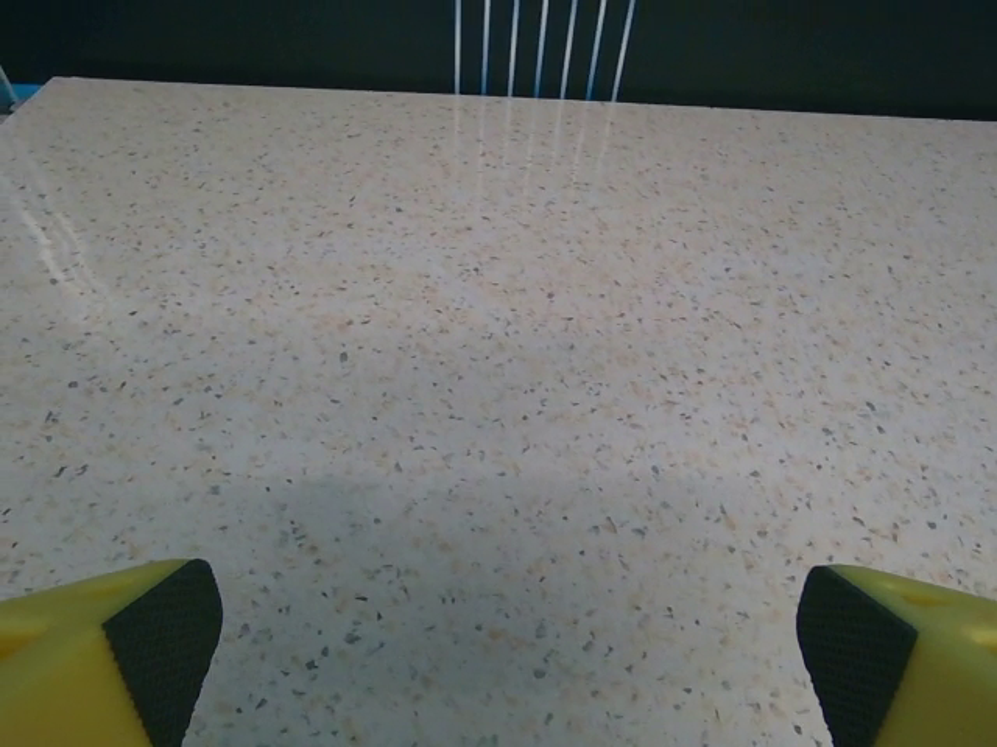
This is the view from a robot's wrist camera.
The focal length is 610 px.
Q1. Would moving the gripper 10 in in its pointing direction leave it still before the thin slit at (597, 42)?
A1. Yes.

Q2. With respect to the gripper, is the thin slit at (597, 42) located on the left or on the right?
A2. Right.

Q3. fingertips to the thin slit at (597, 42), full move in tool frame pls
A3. 2.3 in to the right / 3.4 in up / 15.6 in forward.

